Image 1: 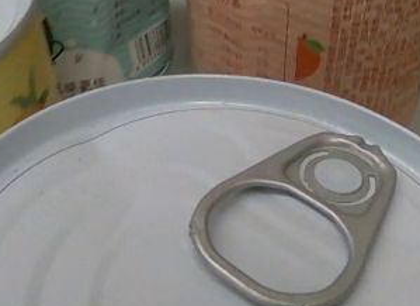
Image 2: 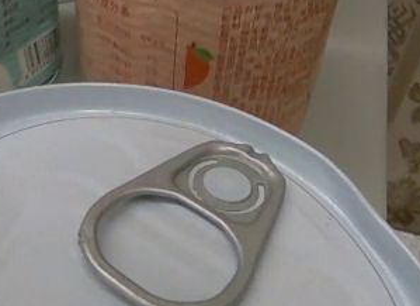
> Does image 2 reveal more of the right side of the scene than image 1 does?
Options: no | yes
yes
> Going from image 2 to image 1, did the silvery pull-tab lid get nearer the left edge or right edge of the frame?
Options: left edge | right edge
right edge
